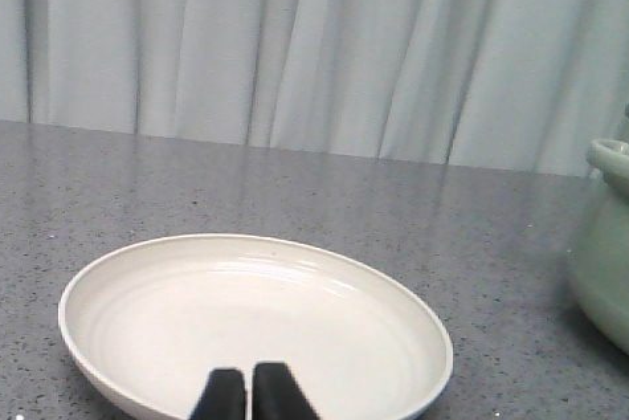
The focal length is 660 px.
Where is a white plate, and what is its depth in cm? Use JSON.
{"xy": [142, 298], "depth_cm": 36.9}
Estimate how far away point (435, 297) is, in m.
0.442
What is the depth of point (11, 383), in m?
0.309
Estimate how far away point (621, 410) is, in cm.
34.3
